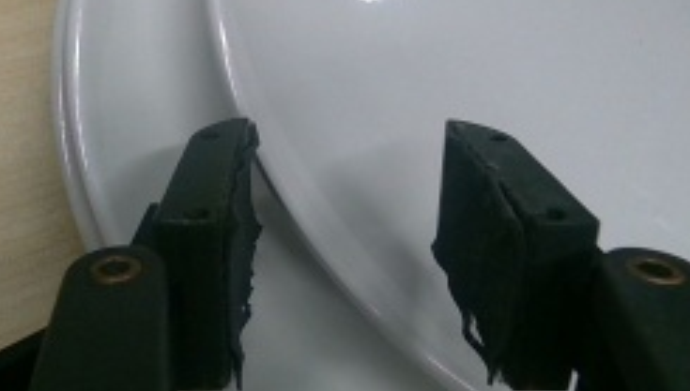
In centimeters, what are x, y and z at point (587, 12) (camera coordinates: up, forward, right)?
(5.1, 17.2, 6.7)

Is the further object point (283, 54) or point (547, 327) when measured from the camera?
point (283, 54)

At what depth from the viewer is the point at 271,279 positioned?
9.8 centimetres

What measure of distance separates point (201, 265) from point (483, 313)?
1.47 inches

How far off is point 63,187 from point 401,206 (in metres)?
0.060

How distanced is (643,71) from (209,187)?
5.61 inches

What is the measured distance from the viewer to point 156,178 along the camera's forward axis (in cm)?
9.8

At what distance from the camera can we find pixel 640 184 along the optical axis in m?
0.157

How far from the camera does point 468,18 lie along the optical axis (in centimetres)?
15.6

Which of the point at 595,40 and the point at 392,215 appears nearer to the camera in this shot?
the point at 392,215

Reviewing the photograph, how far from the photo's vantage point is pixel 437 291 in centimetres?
10.2

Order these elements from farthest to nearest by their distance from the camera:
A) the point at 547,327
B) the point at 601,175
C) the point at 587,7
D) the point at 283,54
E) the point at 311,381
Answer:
the point at 587,7 > the point at 601,175 > the point at 283,54 > the point at 311,381 > the point at 547,327

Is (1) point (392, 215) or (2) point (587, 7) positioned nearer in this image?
(1) point (392, 215)

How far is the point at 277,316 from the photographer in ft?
0.319

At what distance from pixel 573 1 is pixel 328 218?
0.112 metres

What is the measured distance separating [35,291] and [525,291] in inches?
3.29

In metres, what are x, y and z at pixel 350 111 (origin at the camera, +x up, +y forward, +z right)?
(0.017, 0.120, 0.001)

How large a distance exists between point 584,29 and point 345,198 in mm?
103

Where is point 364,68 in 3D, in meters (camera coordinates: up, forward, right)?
(0.027, 0.129, 0.004)

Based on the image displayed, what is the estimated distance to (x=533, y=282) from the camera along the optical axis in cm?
7.3

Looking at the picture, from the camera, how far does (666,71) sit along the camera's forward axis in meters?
0.175

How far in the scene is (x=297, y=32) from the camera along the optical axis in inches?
4.78

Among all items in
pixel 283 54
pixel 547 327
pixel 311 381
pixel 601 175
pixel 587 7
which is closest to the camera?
pixel 547 327
